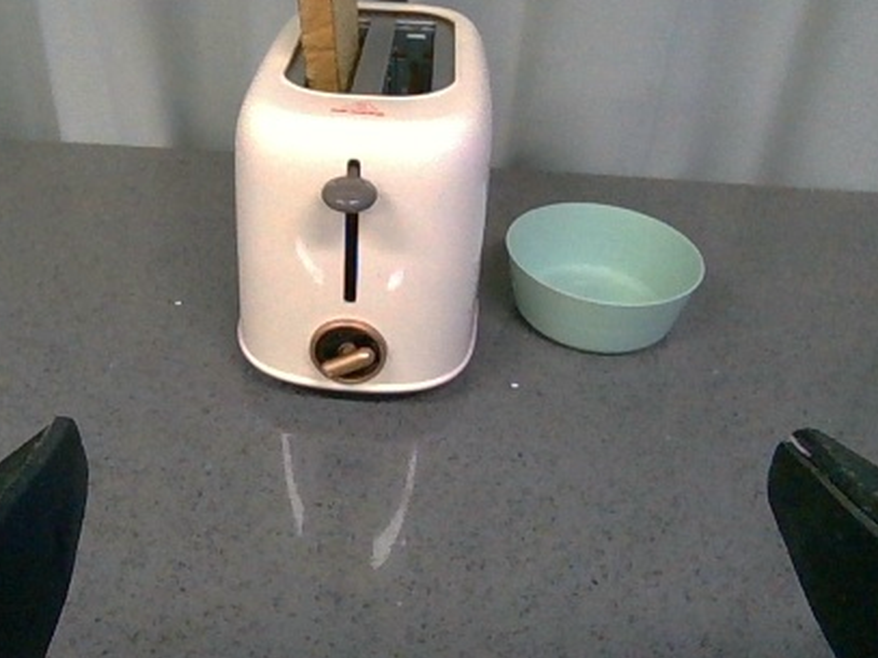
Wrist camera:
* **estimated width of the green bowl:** 116 millimetres
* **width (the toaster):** 122 millimetres
